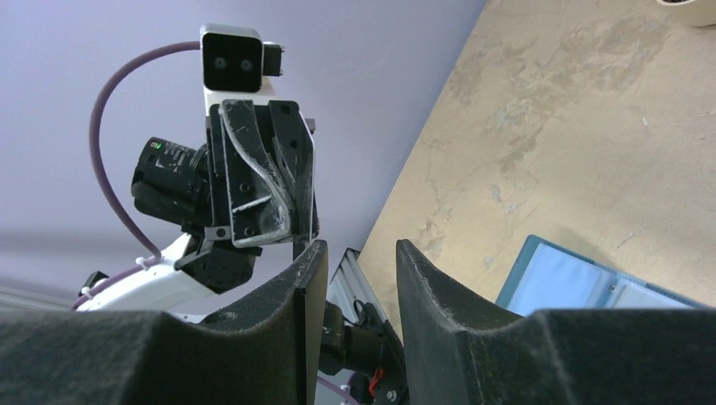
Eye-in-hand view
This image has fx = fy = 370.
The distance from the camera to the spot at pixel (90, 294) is 44 centimeters.
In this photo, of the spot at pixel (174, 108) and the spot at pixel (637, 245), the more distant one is the spot at pixel (174, 108).
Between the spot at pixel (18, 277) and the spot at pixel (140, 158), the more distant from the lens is the spot at pixel (18, 277).
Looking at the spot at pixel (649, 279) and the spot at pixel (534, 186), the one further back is the spot at pixel (534, 186).
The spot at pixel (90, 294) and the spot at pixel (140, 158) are 25 centimeters apart.
